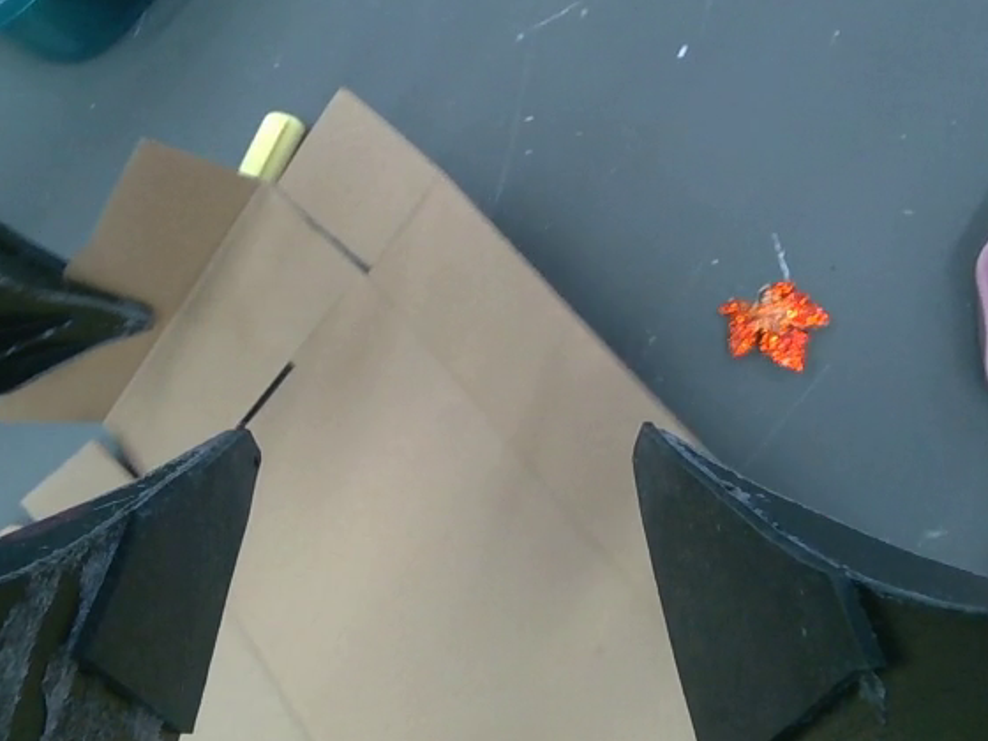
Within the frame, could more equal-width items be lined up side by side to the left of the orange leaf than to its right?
Yes.
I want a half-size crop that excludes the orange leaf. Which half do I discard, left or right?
Right.
